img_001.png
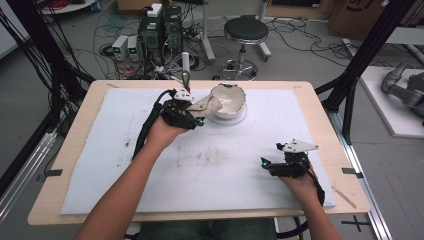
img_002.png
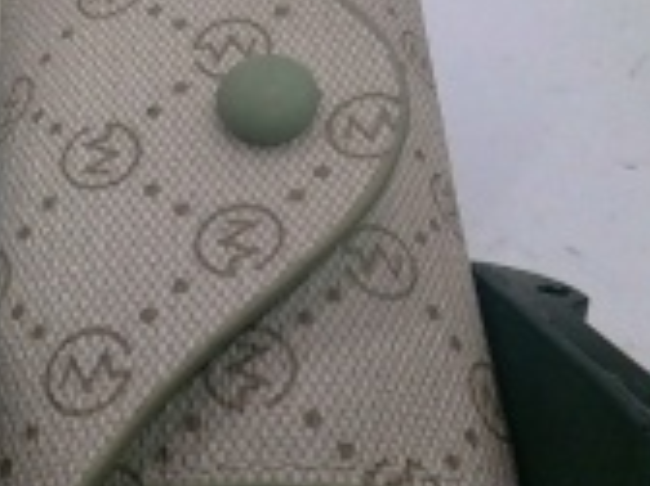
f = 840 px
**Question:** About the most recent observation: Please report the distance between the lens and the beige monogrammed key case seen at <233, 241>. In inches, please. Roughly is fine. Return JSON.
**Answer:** {"value_in": 3}

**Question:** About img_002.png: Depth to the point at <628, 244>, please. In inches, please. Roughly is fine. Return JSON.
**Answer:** {"value_in": 11}

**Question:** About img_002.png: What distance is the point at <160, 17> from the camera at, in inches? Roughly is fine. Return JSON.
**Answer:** {"value_in": 3}

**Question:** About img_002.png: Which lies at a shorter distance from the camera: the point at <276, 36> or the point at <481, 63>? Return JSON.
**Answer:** {"value": "point at <276, 36>"}

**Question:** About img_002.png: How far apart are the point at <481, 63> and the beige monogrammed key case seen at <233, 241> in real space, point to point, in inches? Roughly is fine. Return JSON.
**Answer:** {"value_in": 10}

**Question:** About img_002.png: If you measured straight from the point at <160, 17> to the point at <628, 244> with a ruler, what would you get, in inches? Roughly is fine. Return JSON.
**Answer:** {"value_in": 9}

